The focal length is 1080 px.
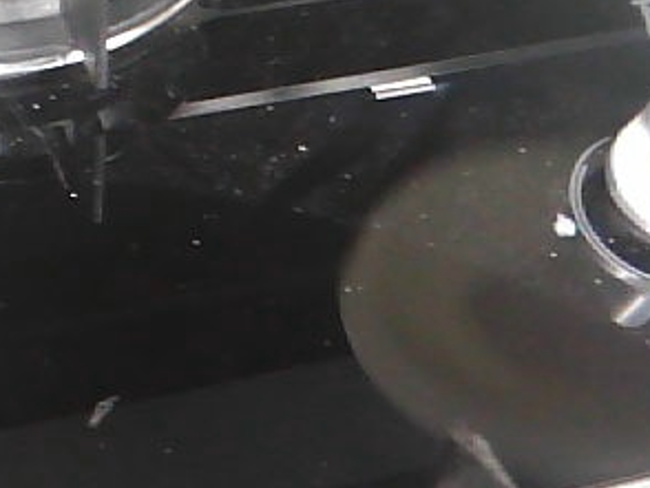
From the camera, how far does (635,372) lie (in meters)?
0.293

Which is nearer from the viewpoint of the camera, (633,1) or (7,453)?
(7,453)

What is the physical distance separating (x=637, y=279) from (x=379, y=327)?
7.3 cm

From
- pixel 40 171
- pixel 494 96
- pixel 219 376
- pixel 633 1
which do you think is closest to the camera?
pixel 219 376

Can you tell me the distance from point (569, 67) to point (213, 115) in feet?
0.361

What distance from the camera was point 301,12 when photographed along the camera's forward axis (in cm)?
33.7

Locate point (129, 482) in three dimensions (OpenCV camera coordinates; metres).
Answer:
(-0.046, 0.057, 0.252)

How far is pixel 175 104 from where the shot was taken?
31.1cm

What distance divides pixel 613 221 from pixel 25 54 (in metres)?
0.168

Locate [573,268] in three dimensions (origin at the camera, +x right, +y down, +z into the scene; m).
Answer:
(0.067, 0.007, 0.306)

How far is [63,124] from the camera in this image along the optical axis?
300 mm

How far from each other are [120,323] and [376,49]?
120mm

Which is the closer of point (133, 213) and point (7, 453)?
point (7, 453)

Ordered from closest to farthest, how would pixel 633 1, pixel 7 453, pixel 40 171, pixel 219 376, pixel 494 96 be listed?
pixel 7 453
pixel 219 376
pixel 40 171
pixel 494 96
pixel 633 1

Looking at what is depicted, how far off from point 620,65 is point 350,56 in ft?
0.269

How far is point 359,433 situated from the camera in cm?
27.0

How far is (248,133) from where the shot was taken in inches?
12.20

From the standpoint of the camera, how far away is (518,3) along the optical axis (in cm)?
35.2

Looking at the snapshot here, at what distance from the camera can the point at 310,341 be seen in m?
0.280

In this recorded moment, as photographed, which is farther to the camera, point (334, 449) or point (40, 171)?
point (40, 171)

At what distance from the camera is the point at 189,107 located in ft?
1.020

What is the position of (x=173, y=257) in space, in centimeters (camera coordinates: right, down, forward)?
(-4.0, 0.3, 28.5)

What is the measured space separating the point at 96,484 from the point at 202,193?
87 mm
